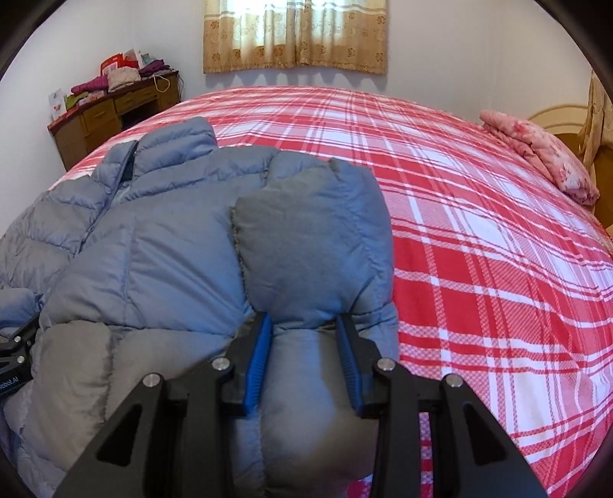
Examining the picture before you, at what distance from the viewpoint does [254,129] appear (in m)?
0.341

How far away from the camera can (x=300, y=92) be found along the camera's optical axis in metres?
0.679

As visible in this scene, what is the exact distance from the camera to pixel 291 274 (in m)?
0.103

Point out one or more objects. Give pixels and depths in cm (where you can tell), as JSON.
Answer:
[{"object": "curtained window", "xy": [295, 34]}, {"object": "pink folded quilt", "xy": [543, 157]}, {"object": "jacket", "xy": [153, 261], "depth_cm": 11.5}]

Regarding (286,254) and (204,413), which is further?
(286,254)

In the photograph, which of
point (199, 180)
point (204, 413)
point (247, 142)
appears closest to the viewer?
point (204, 413)

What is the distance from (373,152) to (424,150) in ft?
0.362

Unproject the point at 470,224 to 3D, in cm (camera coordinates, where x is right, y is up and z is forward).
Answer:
(17.0, 3.6, 18.5)

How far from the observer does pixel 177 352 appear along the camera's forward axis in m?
0.093

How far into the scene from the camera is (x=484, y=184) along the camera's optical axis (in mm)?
251

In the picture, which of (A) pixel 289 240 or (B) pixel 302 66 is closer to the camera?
(A) pixel 289 240

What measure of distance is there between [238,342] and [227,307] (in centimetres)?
3.0

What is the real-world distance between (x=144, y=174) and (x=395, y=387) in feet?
0.884

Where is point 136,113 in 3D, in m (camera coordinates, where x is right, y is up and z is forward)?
(-1.373, 1.239, 1.318)

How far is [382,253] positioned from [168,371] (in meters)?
0.117

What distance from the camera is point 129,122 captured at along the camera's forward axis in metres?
1.277

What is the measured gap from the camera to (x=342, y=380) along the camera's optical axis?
79mm

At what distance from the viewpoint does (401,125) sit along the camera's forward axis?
0.419m
